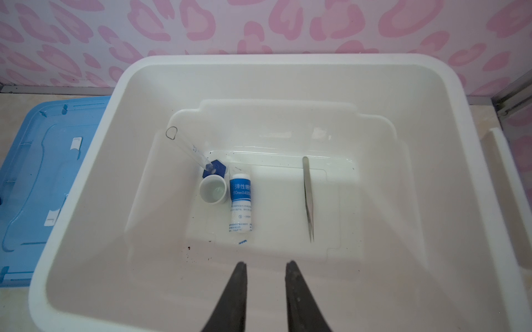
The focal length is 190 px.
Query: Measured side to side, is the tiny white cup larger than 8.9 cm? Return a boolean.
Result: false
Query: Depth to the tiny white cup, please.
Result: 30.0 cm
Query: What depth would a depth sensor at the camera report for the metal tweezers at column 309, row 205?
Result: 30.1 cm
